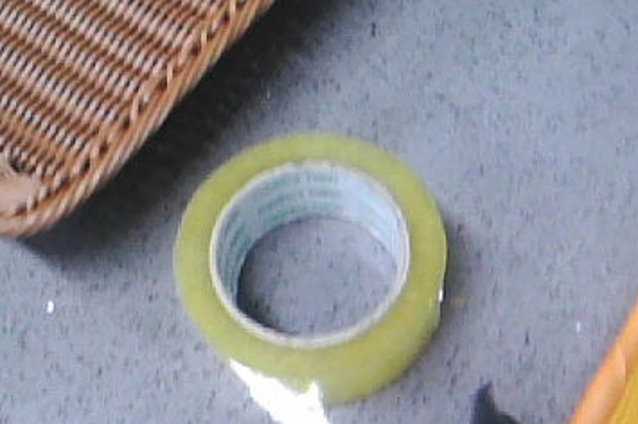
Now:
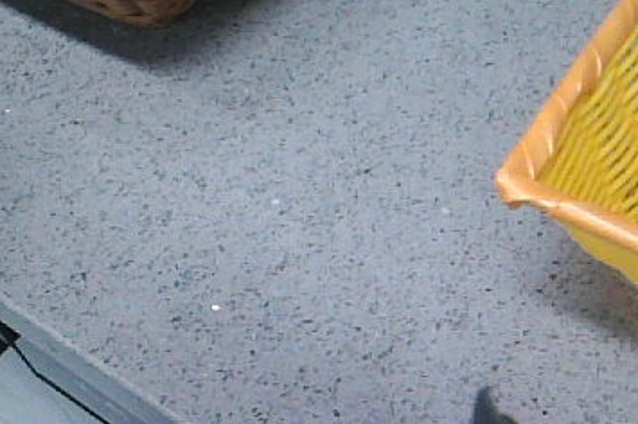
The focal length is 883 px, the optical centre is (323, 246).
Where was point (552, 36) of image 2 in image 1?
[533, 265]
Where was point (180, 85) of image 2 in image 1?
[96, 297]
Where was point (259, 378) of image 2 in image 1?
out of view
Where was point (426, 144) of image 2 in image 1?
[377, 418]
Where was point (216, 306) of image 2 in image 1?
out of view
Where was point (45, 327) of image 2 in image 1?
out of view
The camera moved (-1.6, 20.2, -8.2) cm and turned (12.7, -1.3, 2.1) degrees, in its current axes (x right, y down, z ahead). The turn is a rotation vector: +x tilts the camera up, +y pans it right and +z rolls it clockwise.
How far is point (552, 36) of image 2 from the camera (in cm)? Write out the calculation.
In image 1: (533, 265)
Lens distortion: small
Corrected for the turn = (533, 265) rotated by (-12.7, 1.3, -2.1) degrees = (565, 457)
Parallax in y = 457 - 36 = 421 px
Pixels from centre = 457 - 246 = 211 px
Depth = (focal length * move down - pixels from centre * move ahead) / parallax = (883 * 20.2 - 211 * (-8.2)) / 421 = (17836.6 - (-1730.2)) / 421 = 19566.8 / 421 = 46.5 cm
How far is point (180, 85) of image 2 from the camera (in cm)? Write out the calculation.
In image 1: (96, 297)
Lens distortion: small
Corrected for the turn = (96, 297) rotated by (-12.7, 1.3, -2.1) degrees = (115, 507)
Parallax in y = 507 - 85 = 422 px
Pixels from centre = 507 - 246 = 261 px
Depth = (focal length * move down - pixels from centre * move ahead) / parallax = (883 * 20.2 - 261 * (-8.2)) / 422 = (17836.6 - (-2140.2)) / 422 = 19976.8 / 422 = 47.3 cm
